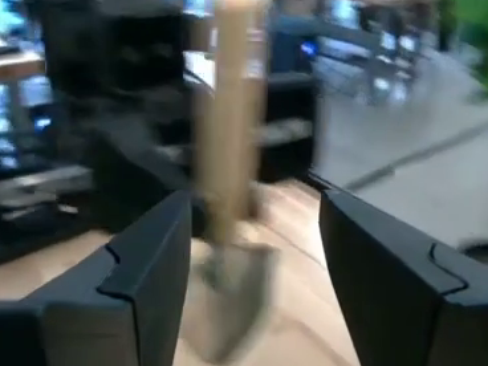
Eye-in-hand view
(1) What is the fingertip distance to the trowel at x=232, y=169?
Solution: 37 mm
